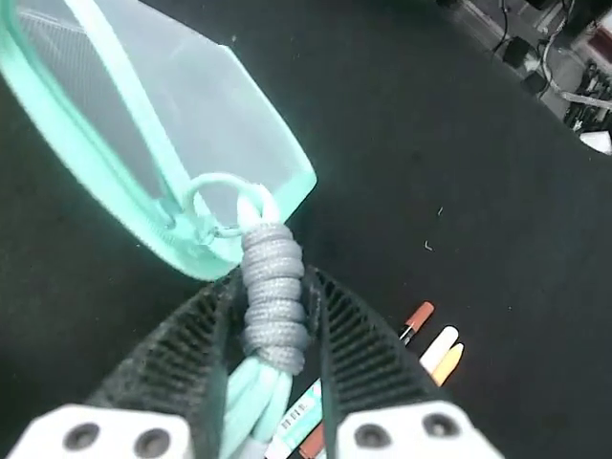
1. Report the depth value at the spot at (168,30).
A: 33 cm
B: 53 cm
A: 33 cm
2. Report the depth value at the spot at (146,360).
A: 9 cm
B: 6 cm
A: 9 cm
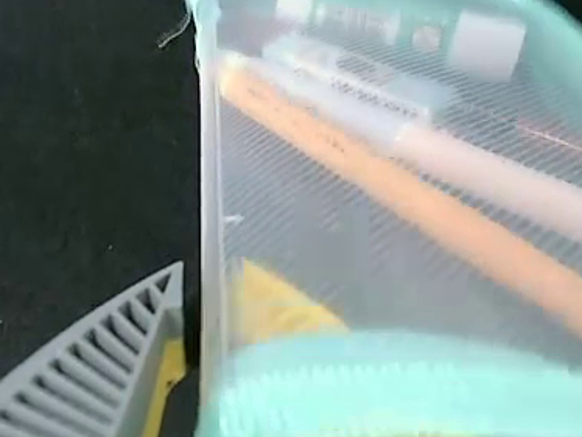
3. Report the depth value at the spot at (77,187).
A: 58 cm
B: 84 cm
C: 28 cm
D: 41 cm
C: 28 cm
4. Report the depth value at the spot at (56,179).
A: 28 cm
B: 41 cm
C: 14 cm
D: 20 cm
A: 28 cm
